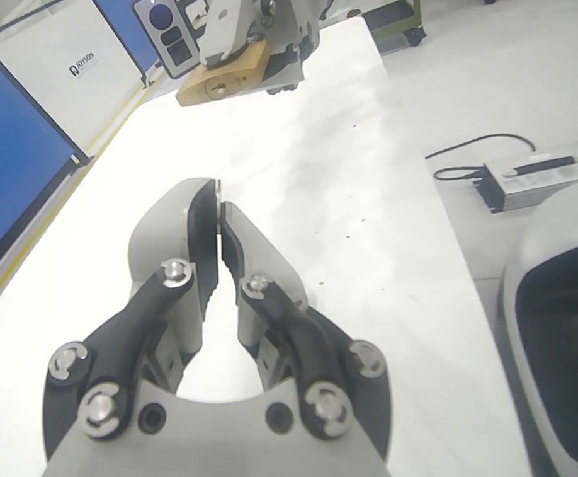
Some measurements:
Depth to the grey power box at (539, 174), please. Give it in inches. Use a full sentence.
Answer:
The distance from the camera to the grey power box at (539, 174) is 34.4 in.
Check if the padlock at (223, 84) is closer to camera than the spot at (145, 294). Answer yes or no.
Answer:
no
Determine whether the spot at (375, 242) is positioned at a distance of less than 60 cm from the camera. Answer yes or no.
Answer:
yes
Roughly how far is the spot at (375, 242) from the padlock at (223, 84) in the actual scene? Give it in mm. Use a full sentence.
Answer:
The estimated distance from the padlock at (223, 84) to the spot at (375, 242) is 182 mm.
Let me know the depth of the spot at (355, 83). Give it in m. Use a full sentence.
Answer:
The spot at (355, 83) is at a depth of 0.426 m.
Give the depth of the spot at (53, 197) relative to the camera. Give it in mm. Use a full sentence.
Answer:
From the lens, the spot at (53, 197) is about 2002 mm away.
